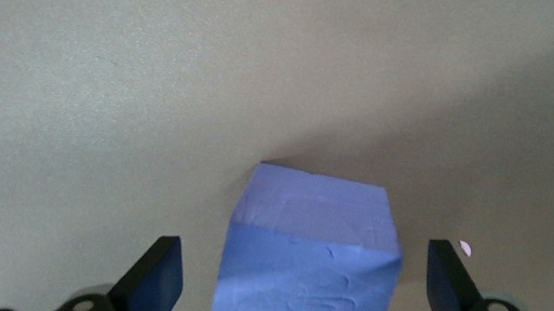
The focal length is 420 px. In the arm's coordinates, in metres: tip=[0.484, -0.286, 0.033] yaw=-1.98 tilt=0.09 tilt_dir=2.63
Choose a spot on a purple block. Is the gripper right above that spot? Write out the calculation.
Purple block: at (312, 258)
Where the gripper would land: (305, 260)
Offset right in the picture ≈ 0.004 m
Offset up in the picture ≈ 0.013 m
Picture right, in the arm's axes = (cos(yaw), sin(yaw)) = (cos(-1.98), sin(-1.98)) = (-0.398, -0.917)
Picture up, in the arm's axes = (-sin(yaw), cos(yaw)) = (0.917, -0.398)
Move = offset right * picture right + offset up * picture up = 0.004 * (-0.398, -0.917) + 0.013 * (0.917, -0.398) = (0.010, -0.009) m
New position = tip + move = (0.484, -0.286) + (0.010, -0.009) = (0.494, -0.295) m
Length of the move = sqrt(0.010^2 + (-0.009)^2) = 0.013 m
Lined up (within 0.02 m)? 0.013 < 0.02, so yes
